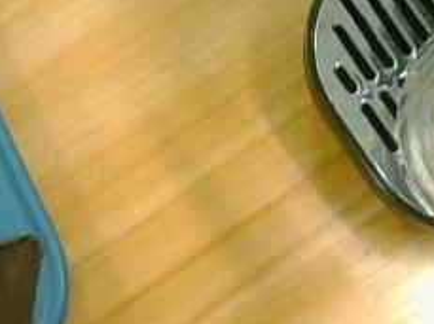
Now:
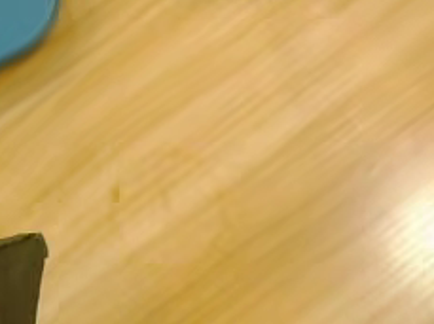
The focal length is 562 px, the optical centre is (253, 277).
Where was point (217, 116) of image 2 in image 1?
out of view
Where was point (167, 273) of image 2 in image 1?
out of view
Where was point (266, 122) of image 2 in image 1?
out of view
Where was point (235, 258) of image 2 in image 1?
out of view
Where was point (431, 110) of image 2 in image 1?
out of view
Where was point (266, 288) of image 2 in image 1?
out of view
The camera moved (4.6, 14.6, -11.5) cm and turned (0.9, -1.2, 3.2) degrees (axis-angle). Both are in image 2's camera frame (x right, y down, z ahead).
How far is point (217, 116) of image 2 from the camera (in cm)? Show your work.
In image 1: out of view, so can't triangulate
Depth by eye ≈ 27.9 cm
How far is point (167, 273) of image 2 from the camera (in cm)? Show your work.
In image 1: out of view, so can't triangulate
Depth by eye ≈ 27.3 cm
